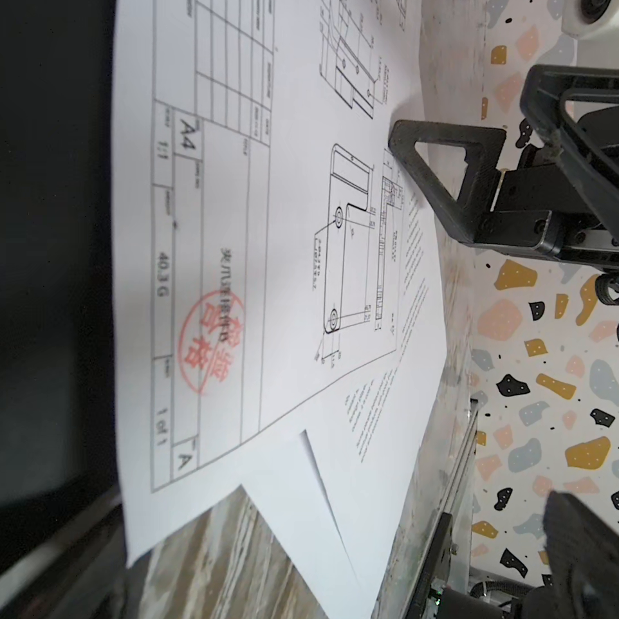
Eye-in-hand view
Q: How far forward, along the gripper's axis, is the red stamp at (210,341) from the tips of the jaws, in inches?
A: 1.4
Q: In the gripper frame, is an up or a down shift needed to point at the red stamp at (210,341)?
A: up
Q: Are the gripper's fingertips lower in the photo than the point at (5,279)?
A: yes
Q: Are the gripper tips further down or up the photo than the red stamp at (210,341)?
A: down
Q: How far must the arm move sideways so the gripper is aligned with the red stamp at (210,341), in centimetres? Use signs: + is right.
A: -3.5
